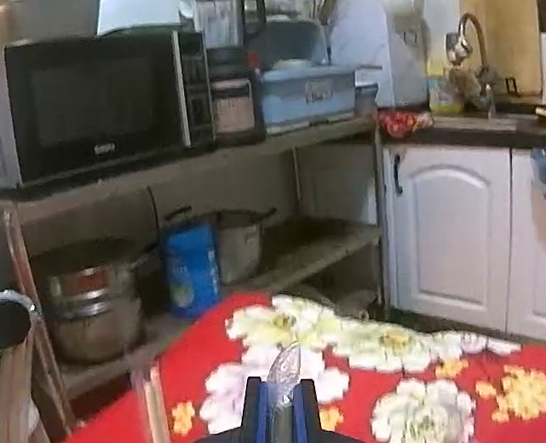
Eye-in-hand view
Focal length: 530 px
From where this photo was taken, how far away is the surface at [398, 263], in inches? I'd estimate 69.0 in.
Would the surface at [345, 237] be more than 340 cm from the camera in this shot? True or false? false
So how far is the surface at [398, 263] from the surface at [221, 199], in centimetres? Around 63.2 cm.
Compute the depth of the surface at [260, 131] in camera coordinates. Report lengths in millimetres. I'd estimate 1263 mm.
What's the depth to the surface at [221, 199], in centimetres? It's roughly 167.6 cm from the lens.
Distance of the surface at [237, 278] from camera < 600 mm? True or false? false
